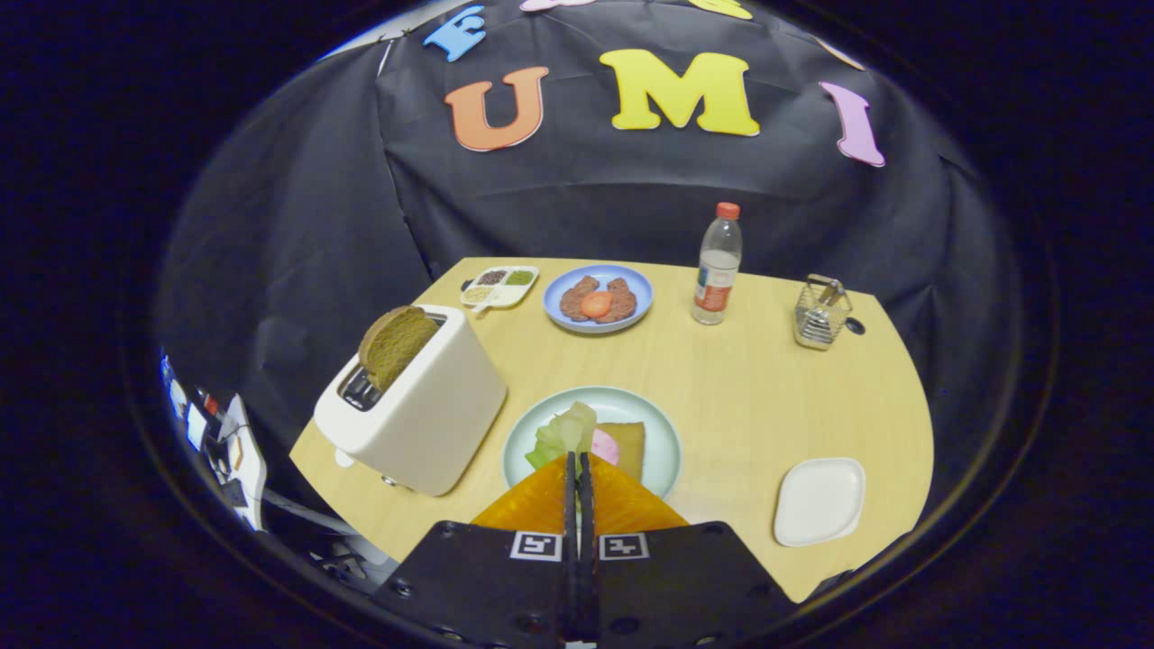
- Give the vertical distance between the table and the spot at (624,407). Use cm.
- 1.8 cm.
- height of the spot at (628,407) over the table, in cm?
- 1.9 cm.
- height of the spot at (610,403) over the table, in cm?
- 1.6 cm.
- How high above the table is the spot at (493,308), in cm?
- 0.0 cm.
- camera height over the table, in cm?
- 33.8 cm.
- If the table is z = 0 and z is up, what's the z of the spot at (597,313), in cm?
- 2.2 cm.
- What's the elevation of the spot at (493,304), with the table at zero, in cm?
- 1.8 cm.
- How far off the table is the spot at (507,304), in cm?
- 1.6 cm.
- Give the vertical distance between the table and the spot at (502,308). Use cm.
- 0.0 cm.
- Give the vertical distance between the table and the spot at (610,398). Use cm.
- 2.0 cm.
